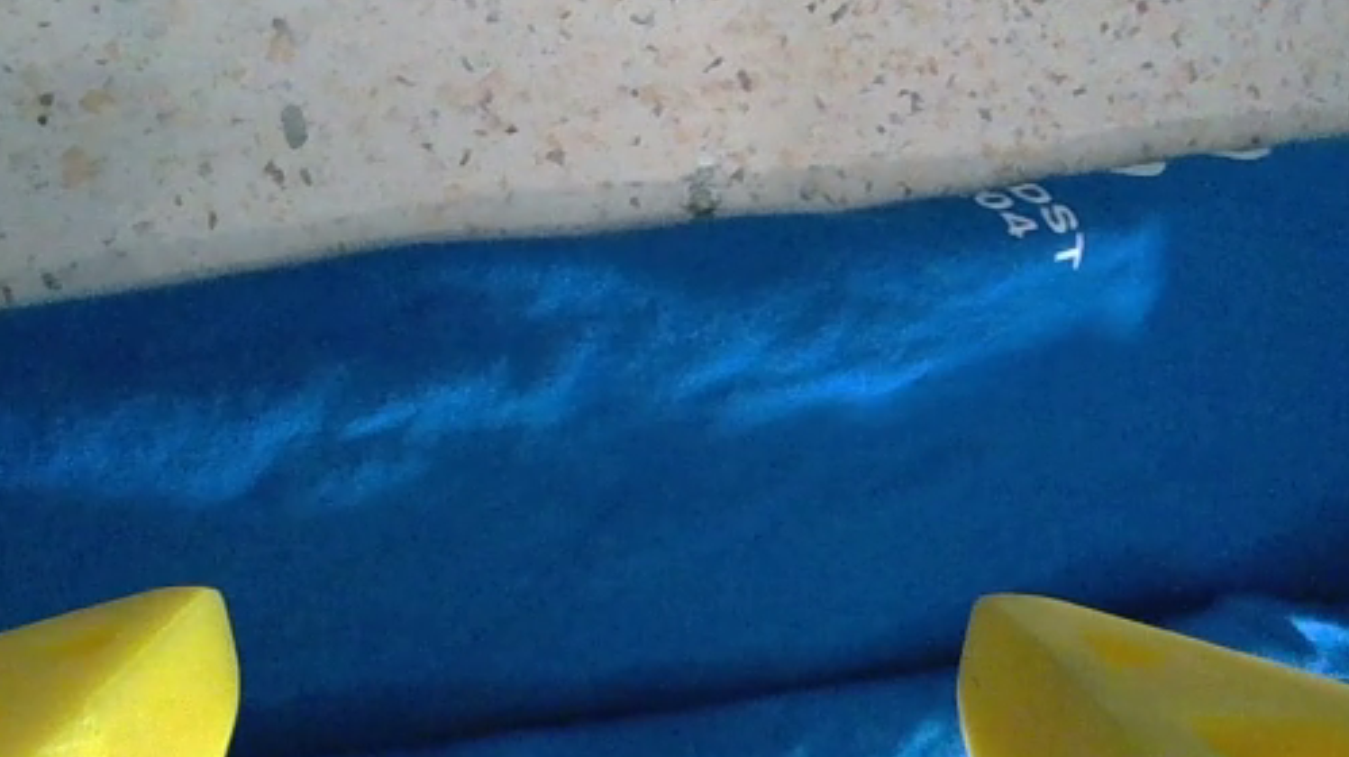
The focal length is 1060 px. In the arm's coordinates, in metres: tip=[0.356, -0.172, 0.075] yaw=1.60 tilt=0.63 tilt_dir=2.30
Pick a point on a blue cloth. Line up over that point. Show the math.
Blue cloth: pixel (609, 452)
Going straight down, the gripper lands at: (403, 487)
Gap right in the image ~ 0.032 m
Gap up in the image ~ 0.001 m
Image right, in the arm's axes = (cos(yaw), sin(yaw)) = (cos(1.60), sin(1.60)) = (-0.029, 1.000)
Image up, in the arm's axes = (-sin(yaw), cos(yaw)) = (-1.000, -0.029)
Move = gap right * image right + gap up * image up = 0.032 * (-0.029, 1.000) + 0.001 * (-1.000, -0.029) = (-0.002, 0.032) m
New position = tip + move = (0.356, -0.172) + (-0.002, 0.032) = (0.354, -0.140) m
Distance to move = sqrt((-0.002)**2 + 0.032**2) = 0.032 m
Lined up before the move (within 0.02 m)? 0.032 >= 0.02, so no
